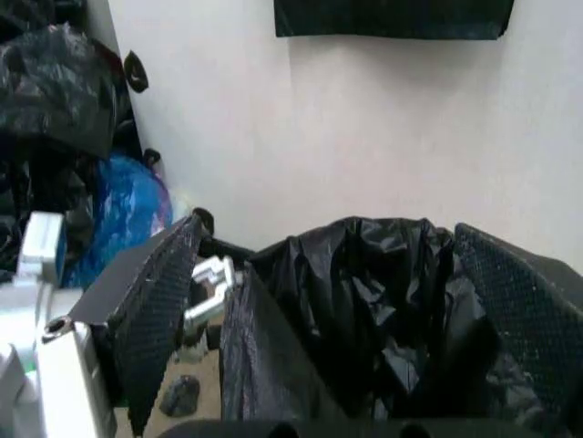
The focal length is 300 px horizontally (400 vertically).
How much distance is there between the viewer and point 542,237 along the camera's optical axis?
42.2cm

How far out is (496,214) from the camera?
439mm

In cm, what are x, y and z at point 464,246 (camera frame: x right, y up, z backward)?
(6.7, -0.7, -11.1)

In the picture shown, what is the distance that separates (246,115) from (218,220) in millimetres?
232

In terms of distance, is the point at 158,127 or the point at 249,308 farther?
the point at 158,127

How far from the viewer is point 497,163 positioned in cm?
41.4

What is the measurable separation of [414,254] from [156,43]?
23.00 inches

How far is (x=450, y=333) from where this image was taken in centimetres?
28.1

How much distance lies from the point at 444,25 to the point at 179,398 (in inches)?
22.48

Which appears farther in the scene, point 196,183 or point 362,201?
point 196,183

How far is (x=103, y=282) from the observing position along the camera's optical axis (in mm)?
77

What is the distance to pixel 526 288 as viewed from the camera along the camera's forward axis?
0.081m

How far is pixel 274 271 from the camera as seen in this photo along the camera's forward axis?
291mm

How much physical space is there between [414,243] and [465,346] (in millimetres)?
86

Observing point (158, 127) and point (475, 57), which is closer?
point (475, 57)

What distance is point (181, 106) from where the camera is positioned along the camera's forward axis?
0.638 m

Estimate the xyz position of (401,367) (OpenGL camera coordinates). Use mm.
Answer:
(122, -118, -314)

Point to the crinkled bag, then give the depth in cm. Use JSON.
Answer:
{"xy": [383, 311], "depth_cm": 31.7}
